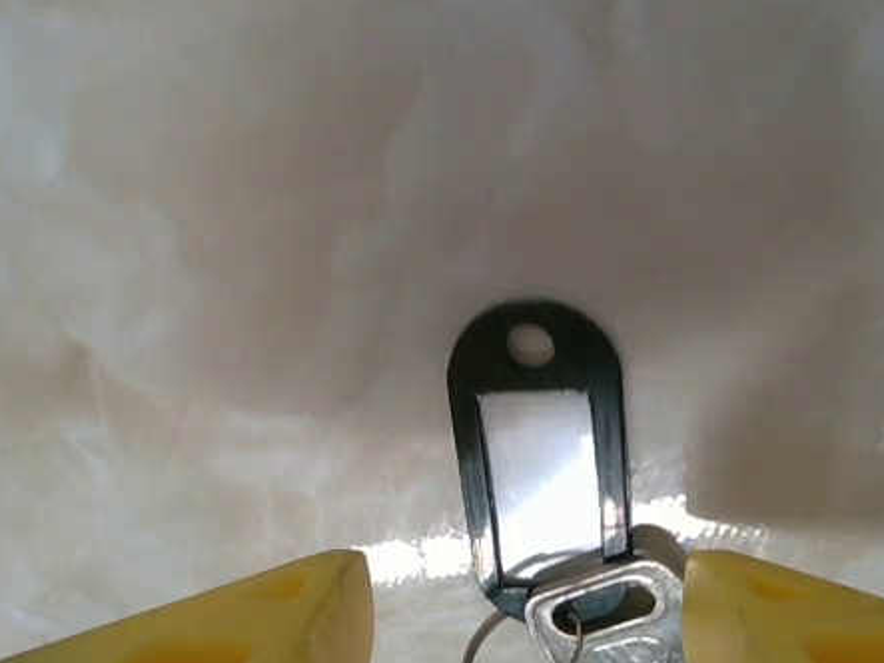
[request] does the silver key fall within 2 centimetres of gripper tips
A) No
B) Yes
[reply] A
